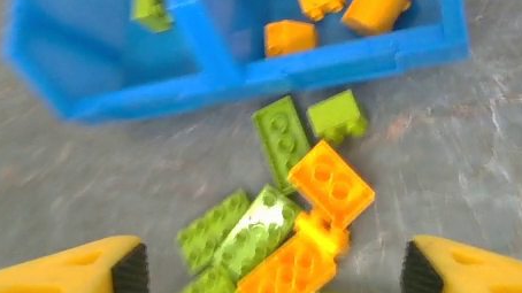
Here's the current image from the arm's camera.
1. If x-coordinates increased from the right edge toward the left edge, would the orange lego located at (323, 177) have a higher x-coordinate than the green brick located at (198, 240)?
No.
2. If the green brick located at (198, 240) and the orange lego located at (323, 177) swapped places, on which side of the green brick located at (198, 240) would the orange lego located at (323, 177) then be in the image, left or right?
Left.
